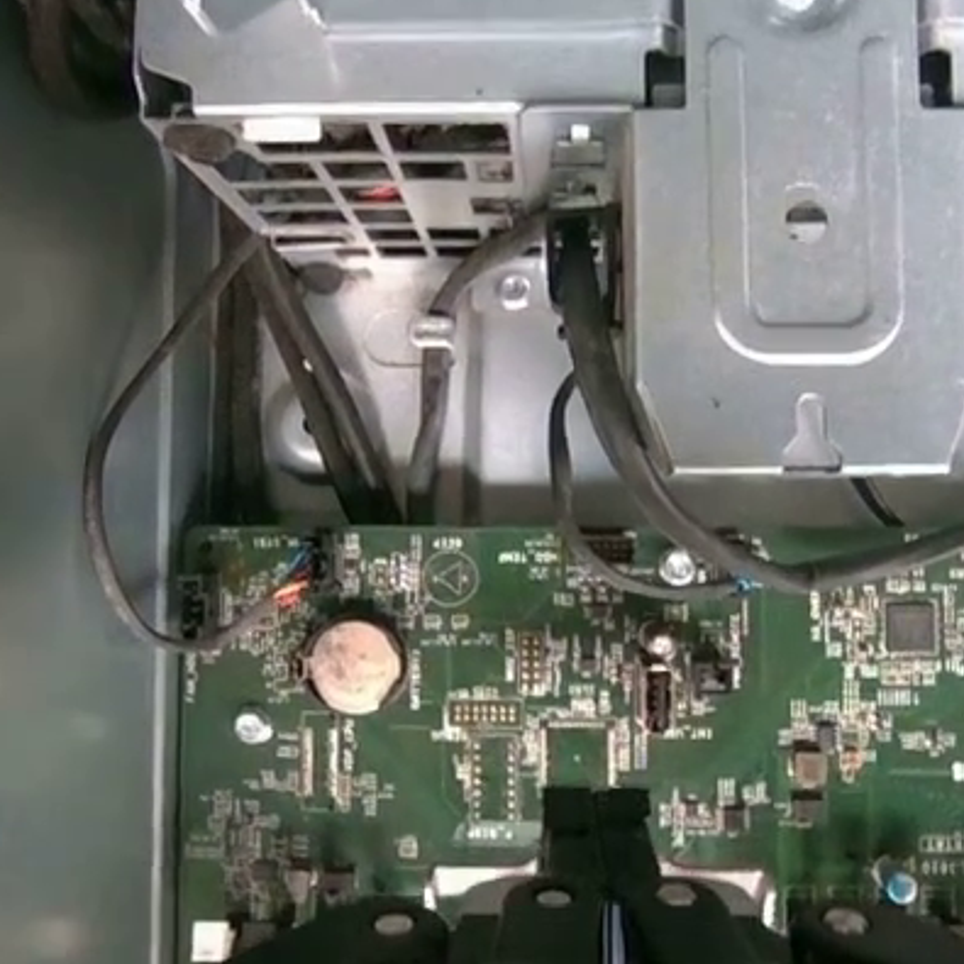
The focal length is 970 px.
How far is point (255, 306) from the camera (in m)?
0.234
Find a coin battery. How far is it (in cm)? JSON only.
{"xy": [352, 660], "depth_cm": 21.0}
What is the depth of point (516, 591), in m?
0.216
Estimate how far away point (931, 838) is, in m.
0.211
